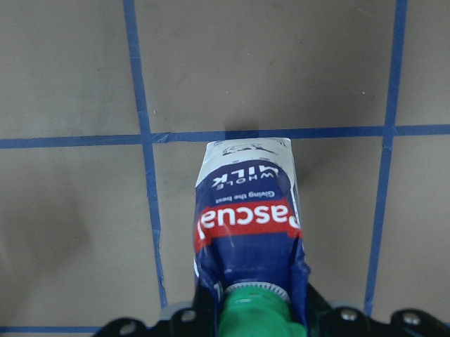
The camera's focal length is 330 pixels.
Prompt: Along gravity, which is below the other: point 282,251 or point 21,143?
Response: It's point 21,143.

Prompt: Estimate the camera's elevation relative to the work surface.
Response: The camera is at 12.4 inches.

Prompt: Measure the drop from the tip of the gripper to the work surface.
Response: The tips are 7.1 inches up.

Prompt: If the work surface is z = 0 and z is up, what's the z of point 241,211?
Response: Its height is 7.2 inches.

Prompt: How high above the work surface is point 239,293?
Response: Its height is 8.1 inches.

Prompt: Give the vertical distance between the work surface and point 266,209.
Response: It's 7.2 inches up.

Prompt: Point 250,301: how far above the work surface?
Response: Its height is 8.2 inches.

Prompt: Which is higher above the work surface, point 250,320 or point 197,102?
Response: Point 250,320 is higher.

